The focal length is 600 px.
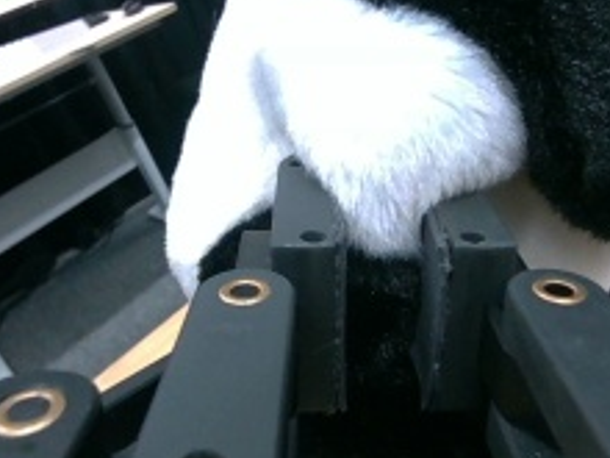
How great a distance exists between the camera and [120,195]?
7.393 ft

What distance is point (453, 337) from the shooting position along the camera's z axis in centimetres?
8.5

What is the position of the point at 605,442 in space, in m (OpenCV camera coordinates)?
(0.027, 0.019, 0.054)

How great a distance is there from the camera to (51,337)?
5.952ft

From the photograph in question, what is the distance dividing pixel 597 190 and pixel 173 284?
180.9cm

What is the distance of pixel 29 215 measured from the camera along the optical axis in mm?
1869

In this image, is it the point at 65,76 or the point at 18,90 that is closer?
the point at 18,90

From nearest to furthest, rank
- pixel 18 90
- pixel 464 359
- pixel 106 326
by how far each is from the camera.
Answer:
pixel 464 359
pixel 18 90
pixel 106 326

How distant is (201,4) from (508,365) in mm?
2325

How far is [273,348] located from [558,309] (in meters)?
0.035

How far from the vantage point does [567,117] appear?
0.086 meters

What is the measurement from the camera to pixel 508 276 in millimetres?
82

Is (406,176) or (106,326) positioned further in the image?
(106,326)

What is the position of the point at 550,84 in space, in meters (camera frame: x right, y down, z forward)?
(0.037, -0.021, 0.087)

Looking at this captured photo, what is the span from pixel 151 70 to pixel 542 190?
2217mm

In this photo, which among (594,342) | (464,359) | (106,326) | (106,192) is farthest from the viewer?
(106,192)

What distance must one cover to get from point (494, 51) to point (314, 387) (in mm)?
58

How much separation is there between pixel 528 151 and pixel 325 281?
39 mm

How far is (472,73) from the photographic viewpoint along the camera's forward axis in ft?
0.298

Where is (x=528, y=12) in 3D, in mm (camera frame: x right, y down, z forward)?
(35, -34, 91)

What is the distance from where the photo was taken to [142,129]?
7.124ft

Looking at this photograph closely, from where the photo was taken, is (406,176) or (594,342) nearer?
(594,342)

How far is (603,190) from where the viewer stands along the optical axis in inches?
3.44
